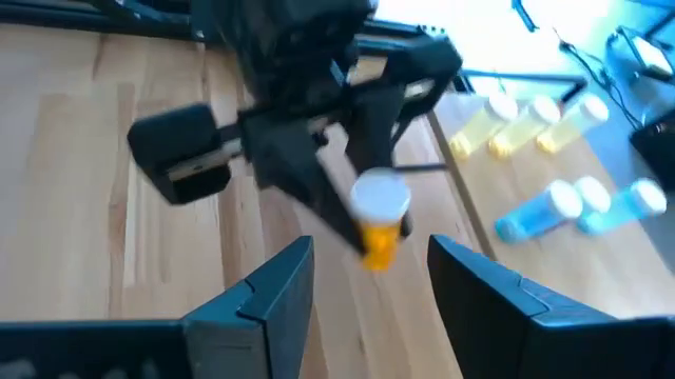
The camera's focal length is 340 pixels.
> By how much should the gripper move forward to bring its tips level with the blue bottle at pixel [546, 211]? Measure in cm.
Something like 12.4 centimetres.
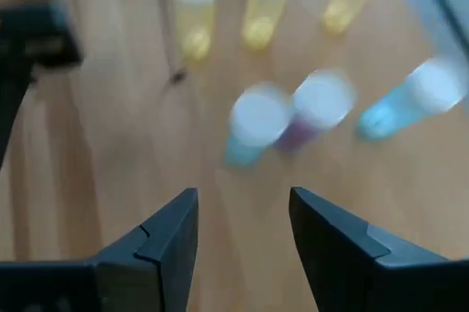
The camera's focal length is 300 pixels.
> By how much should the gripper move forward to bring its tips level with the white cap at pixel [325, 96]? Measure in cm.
Something like 4.6 centimetres.
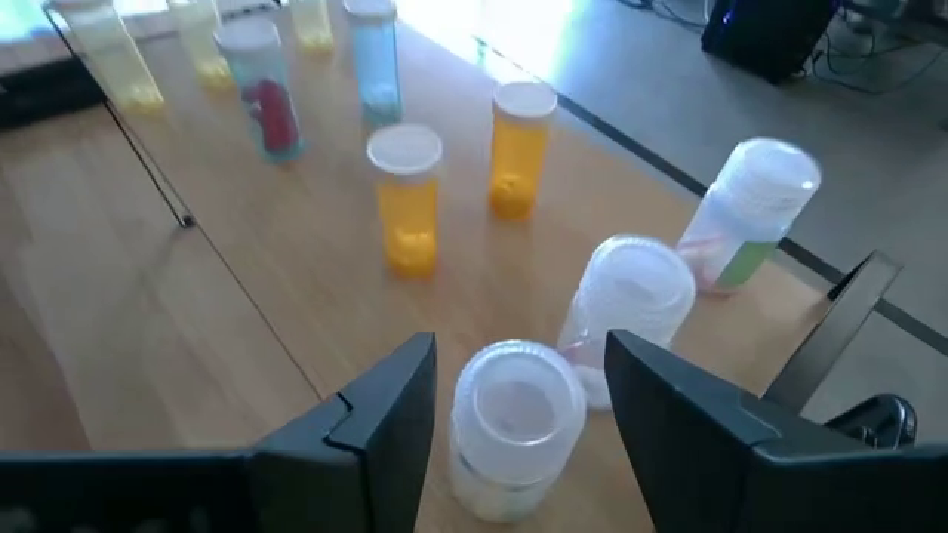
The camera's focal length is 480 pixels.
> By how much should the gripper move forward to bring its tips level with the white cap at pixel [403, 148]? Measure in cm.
Something like 7.5 centimetres.
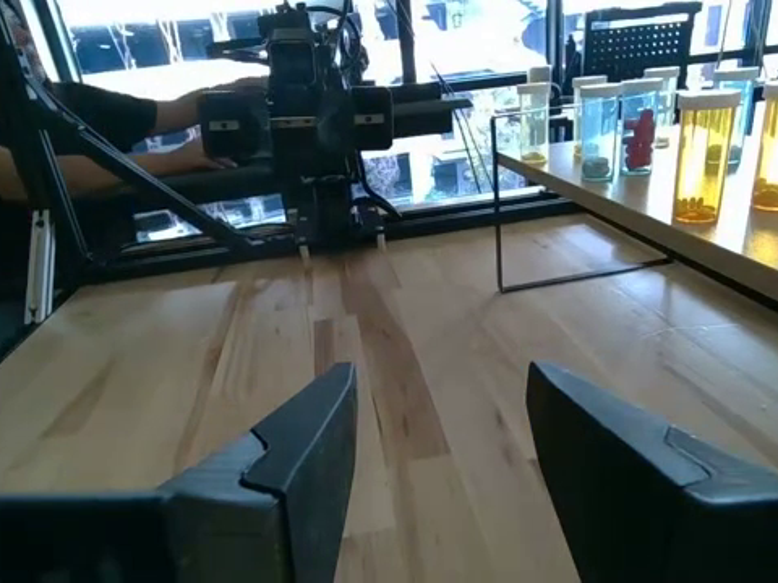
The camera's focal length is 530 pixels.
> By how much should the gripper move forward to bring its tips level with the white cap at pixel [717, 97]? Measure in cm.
Something like 15.9 centimetres.
